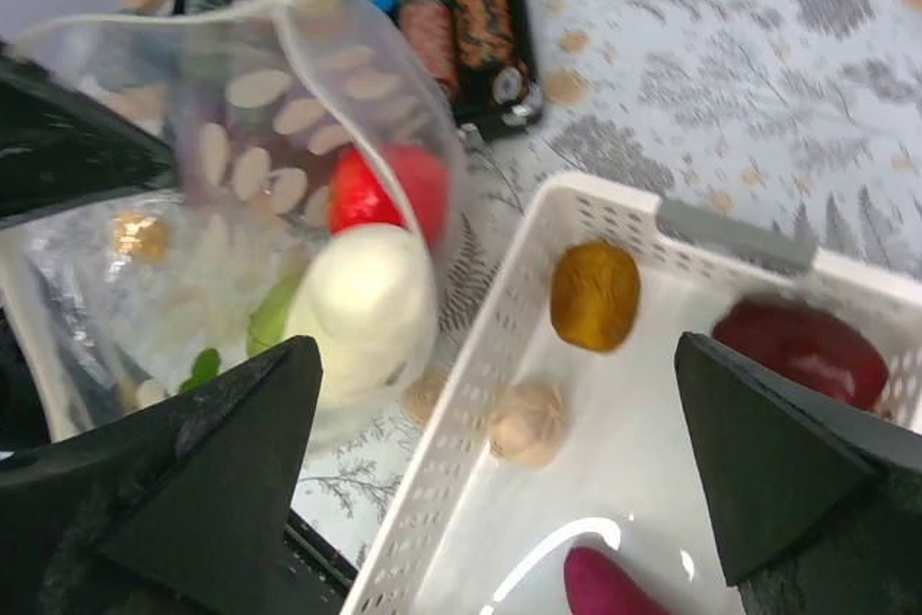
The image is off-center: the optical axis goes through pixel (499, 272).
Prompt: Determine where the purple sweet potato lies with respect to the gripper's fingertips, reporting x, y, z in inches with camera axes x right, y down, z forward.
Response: (2.0, 5.5, 7.4)

